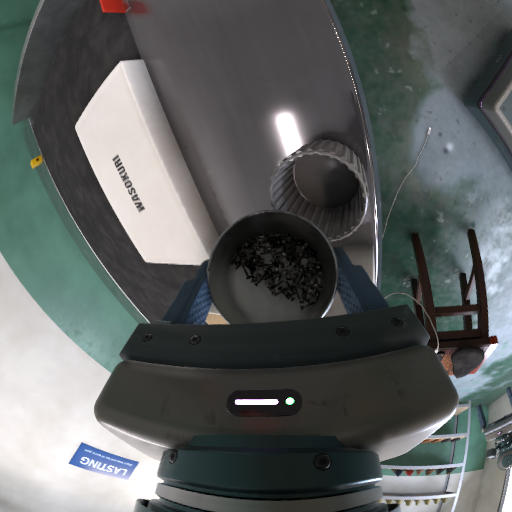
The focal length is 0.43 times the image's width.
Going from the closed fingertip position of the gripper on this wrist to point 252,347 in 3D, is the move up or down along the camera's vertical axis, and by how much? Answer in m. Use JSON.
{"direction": "down", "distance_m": 0.022}

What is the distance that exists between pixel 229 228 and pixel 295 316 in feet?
0.273

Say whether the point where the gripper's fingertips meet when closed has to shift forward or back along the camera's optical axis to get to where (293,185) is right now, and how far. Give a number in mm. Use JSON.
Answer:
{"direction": "forward", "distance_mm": 57}

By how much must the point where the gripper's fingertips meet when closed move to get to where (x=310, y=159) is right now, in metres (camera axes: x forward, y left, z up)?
(0.037, -0.042, 0.103)

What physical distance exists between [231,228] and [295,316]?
8.2 centimetres

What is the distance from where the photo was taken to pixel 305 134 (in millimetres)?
187

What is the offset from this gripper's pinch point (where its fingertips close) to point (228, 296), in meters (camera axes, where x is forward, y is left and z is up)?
(0.007, 0.034, -0.025)

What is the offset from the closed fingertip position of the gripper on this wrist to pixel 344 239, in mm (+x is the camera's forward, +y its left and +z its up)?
(81, -91, 26)

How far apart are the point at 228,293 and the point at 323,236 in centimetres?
8.6

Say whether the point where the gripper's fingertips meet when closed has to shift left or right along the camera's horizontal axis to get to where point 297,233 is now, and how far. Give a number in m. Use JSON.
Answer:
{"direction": "right", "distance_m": 0.020}

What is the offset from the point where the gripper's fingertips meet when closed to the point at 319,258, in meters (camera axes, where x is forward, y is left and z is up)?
(0.004, -0.037, 0.005)

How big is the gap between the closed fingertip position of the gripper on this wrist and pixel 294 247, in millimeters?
25

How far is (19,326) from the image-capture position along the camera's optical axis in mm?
516

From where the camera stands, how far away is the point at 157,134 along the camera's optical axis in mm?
221

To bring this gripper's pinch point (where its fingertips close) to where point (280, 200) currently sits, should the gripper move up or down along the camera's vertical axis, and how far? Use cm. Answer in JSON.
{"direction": "up", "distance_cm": 5.6}

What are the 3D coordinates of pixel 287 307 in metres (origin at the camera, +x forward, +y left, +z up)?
(0.167, -0.024, -0.040)

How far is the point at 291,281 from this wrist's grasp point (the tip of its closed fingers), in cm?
1.9

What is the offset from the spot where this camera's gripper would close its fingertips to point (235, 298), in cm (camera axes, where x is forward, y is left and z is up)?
(1.0, 2.9, -2.7)

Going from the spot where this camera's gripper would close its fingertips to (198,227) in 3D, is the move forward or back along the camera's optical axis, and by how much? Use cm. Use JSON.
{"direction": "forward", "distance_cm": 12.9}

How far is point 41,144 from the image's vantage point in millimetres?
408
